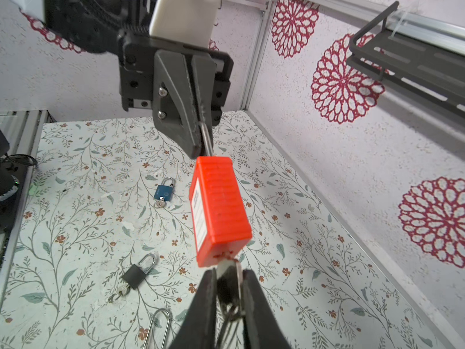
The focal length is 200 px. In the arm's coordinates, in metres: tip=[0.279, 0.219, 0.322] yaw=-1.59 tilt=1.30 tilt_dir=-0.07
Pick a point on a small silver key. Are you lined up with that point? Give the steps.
Small silver key: pixel (229, 272)
Spot straight below the gripper: (227, 280)
Error right in the picture ≈ -0.001 m
Error up in the picture ≈ 0.000 m
Picture right, in the arm's axes = (cos(yaw), sin(yaw)) = (cos(-1.59), sin(-1.59)) = (-0.019, -1.000)
Picture up, in the arm's axes = (-sin(yaw), cos(yaw)) = (1.000, -0.019)
Move = error right · picture right + error up · picture up = -0.001 · (-0.019, -1.000) + 0.000 · (1.000, -0.019) = (0.000, 0.001) m
Goal = tip + move = (0.279, 0.219) + (0.000, 0.001) = (0.279, 0.220) m
Length of the move = √(0.000² + 0.001²) = 0.001 m
Lined up (within 0.02 m)? 0.001 < 0.02, so yes
